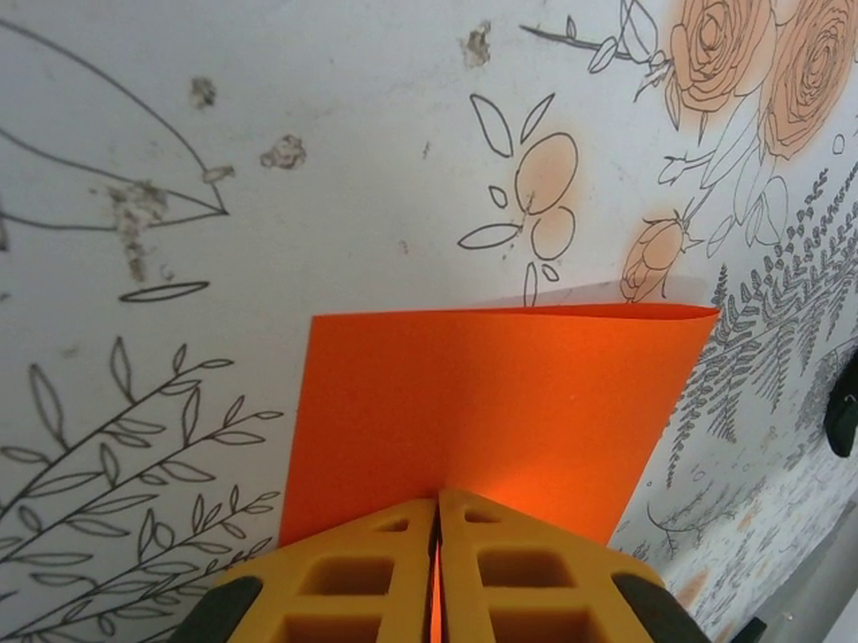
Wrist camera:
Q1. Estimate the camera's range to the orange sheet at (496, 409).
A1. 8.9cm

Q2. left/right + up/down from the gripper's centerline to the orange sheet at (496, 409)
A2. right 1.0cm, then up 2.0cm

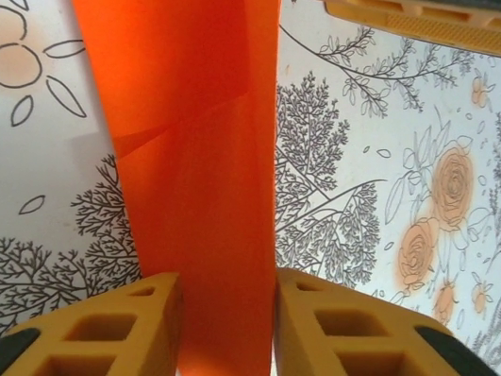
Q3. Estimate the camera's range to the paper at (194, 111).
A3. 8.8cm

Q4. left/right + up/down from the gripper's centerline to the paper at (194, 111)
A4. left 0.7cm, then up 4.2cm

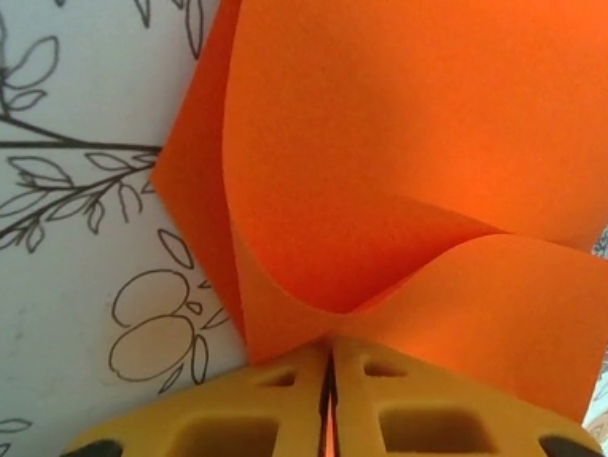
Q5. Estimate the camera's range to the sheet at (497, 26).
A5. 8.0cm

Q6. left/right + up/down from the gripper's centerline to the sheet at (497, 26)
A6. right 2.1cm, then up 5.0cm

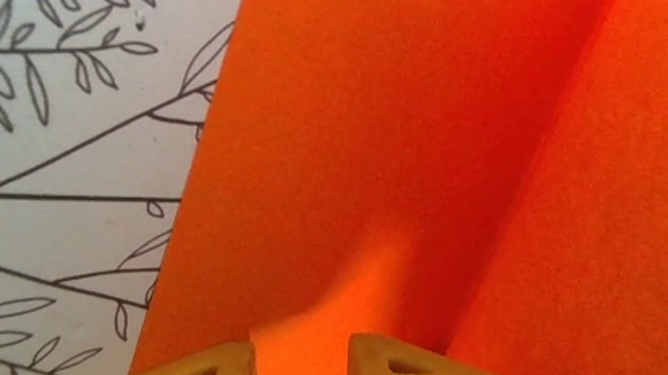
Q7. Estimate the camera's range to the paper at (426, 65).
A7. 8.6cm

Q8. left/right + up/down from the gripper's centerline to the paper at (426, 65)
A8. right 1.6cm, then up 4.3cm

